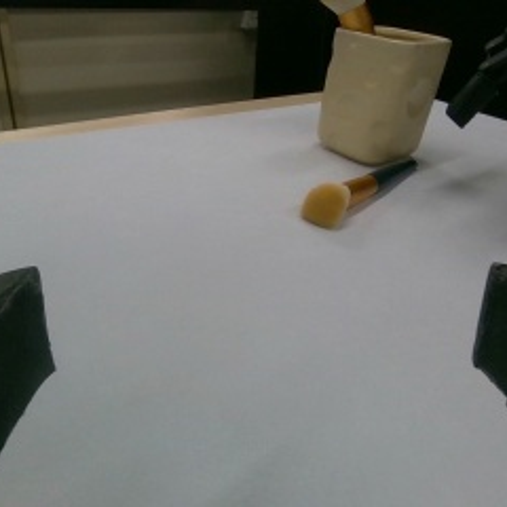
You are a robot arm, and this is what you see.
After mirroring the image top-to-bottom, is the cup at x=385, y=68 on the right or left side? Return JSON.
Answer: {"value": "right"}
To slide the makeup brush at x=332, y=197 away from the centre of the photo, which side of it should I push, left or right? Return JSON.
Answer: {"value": "left"}
